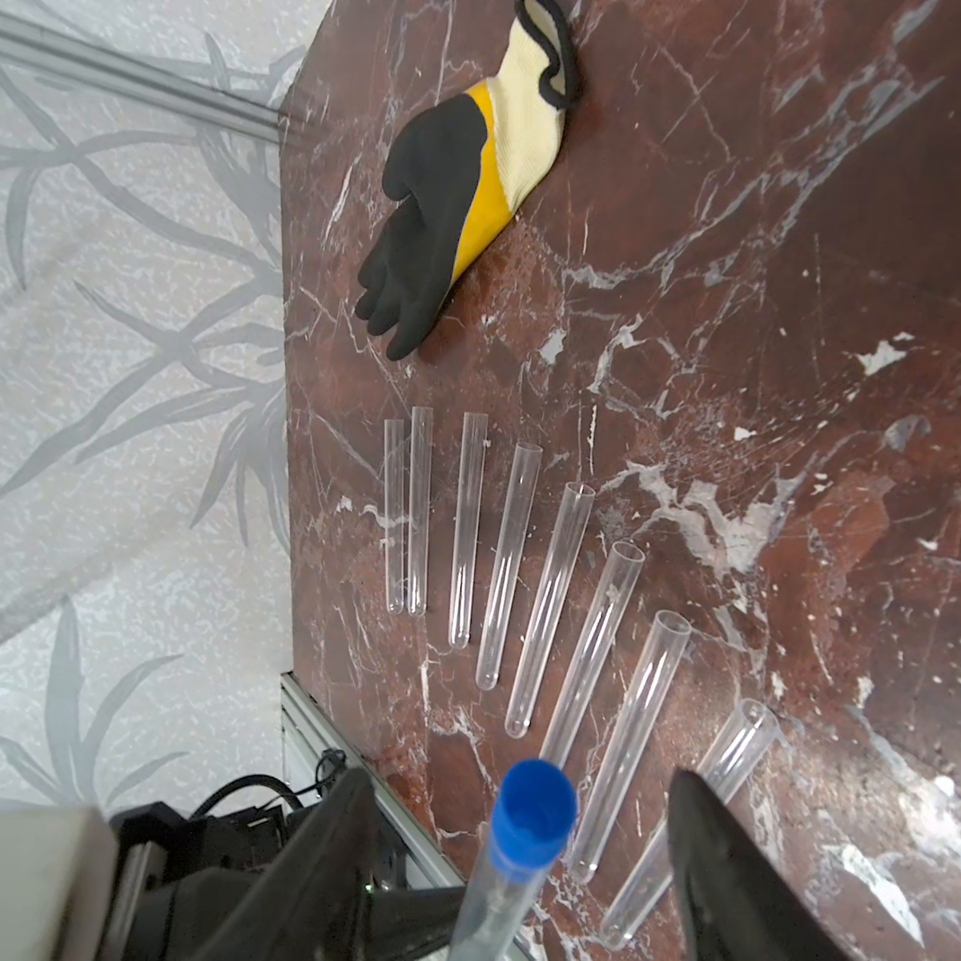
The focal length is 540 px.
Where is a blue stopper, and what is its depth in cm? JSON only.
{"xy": [536, 798], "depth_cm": 10.5}
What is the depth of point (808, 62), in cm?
18.2
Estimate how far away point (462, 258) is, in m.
0.33
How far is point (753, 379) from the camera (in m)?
0.20
